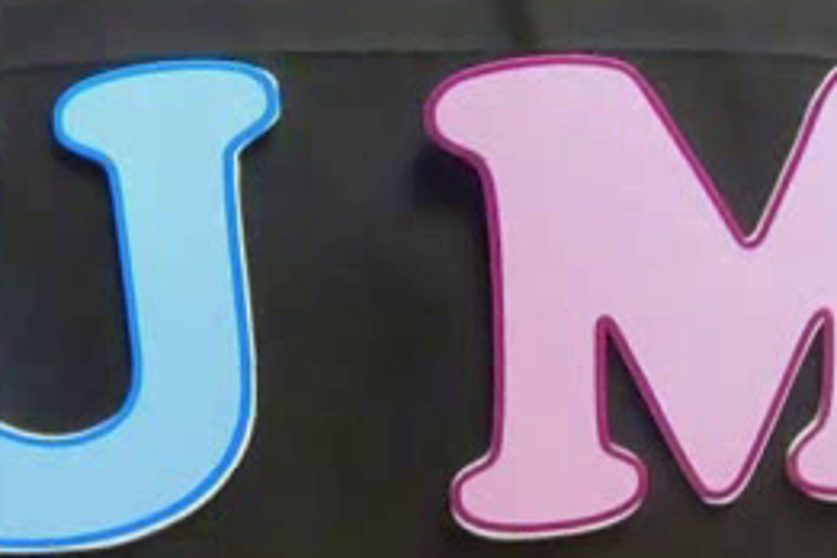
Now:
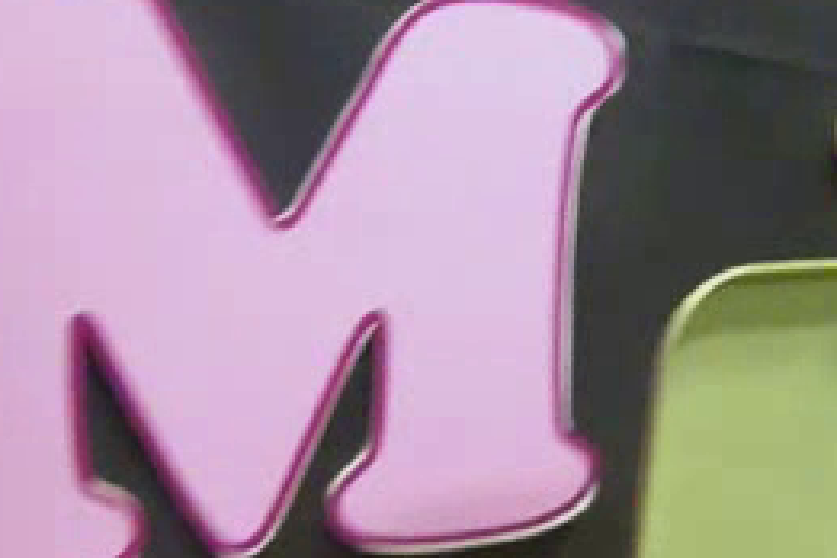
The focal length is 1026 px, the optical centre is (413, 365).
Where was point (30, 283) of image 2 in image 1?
[565, 295]
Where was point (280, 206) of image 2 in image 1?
[747, 231]
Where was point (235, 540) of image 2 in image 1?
[717, 489]
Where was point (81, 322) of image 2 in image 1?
[603, 323]
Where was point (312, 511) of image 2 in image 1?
[775, 467]
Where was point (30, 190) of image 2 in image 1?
[561, 227]
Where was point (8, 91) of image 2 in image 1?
[539, 154]
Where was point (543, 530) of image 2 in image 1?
out of view
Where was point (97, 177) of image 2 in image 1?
[613, 215]
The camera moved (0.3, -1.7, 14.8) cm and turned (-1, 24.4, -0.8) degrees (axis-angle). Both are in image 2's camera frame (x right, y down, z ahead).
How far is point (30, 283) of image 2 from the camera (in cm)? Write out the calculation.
Match in image 1: (565, 295)
Lens distortion: too large to triangulate
Depth by eye ≈ 39.9 cm
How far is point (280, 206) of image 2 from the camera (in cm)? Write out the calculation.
Match in image 1: (747, 231)
Lens distortion: too large to triangulate
Depth by eye ≈ 44.3 cm
